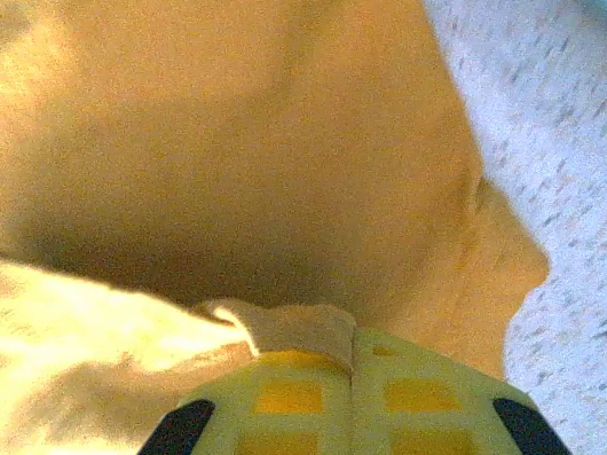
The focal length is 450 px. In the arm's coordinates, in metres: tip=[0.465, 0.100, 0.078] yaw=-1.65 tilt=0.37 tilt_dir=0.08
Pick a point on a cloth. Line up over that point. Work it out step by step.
Cloth: pixel (220, 110)
Where the gripper would land: (361, 265)
Offset right in the image ≈ -0.048 m
Offset up in the image ≈ 0.054 m
Image right, in the arm's axes = (cos(yaw), sin(yaw)) = (cos(-1.65), sin(-1.65)) = (-0.079, -0.997)
Image up, in the arm's axes = (-sin(yaw), cos(yaw)) = (0.997, -0.079)
Move = offset right · image right + offset up · image up = -0.048 · (-0.079, -0.997) + 0.054 · (0.997, -0.079) = (0.058, 0.044) m
Target = tip + move = (0.465, 0.100) + (0.058, 0.044) = (0.523, 0.144) m
Distance to move = √(0.058² + 0.044²) = 0.073 m
Lined up before moving (within 0.02 m)? 0.073 ≥ 0.02, so no
